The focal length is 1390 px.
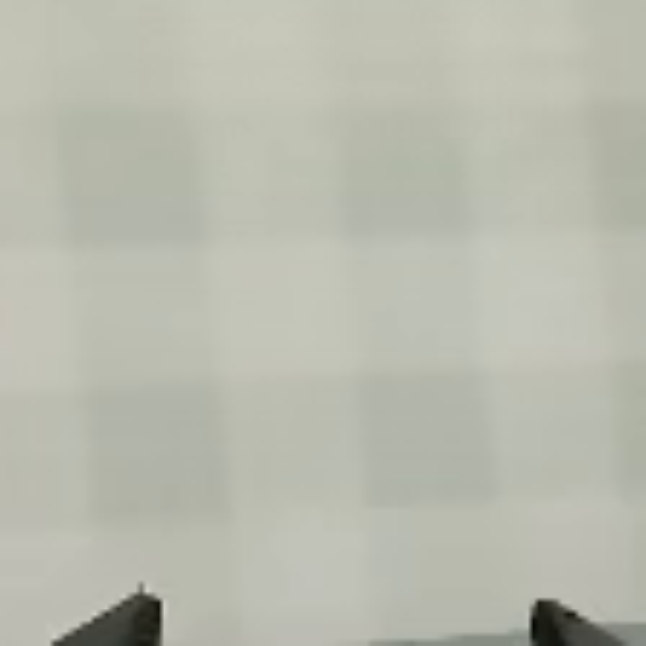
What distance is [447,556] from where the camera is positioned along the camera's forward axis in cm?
39.8

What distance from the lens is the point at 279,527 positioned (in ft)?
1.28

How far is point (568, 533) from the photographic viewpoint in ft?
1.33

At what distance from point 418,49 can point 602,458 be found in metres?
0.13

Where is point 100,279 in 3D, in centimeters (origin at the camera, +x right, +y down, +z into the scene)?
(-6.2, -1.2, 39.0)

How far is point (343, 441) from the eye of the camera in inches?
15.60

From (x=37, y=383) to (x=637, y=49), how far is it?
0.20 metres

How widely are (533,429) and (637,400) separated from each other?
0.110ft

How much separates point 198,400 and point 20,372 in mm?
49

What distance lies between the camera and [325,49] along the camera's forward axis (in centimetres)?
40.5

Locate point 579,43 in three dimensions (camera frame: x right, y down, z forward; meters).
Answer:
(0.076, -0.083, 0.418)

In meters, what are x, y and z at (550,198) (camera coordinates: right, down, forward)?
(0.067, -0.037, 0.413)

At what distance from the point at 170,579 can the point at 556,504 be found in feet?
0.38

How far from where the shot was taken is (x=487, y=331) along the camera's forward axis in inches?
15.99

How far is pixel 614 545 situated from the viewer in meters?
0.41

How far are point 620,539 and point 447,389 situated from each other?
0.227 feet

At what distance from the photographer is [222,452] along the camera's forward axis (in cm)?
39.0

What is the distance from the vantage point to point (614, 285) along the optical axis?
16.28 inches
